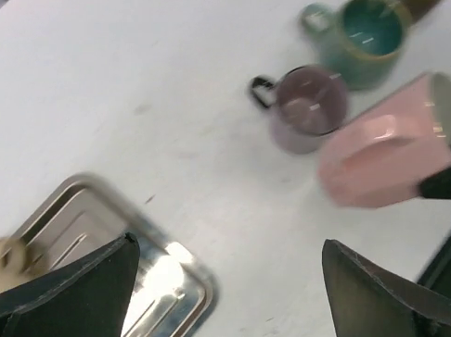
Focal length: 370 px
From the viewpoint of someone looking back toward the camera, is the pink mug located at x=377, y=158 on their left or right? left
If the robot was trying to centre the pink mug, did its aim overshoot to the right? no
